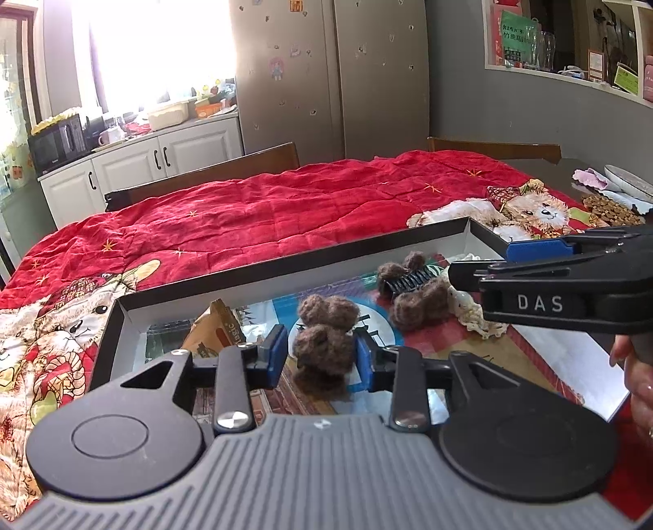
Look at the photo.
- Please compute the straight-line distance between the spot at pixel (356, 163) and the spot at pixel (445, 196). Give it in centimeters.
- 18cm
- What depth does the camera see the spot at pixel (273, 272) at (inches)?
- 9in
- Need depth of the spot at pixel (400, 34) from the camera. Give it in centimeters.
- 109cm
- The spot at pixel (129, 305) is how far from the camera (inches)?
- 8in
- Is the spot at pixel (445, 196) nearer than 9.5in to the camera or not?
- no
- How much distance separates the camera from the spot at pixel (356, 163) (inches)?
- 20in
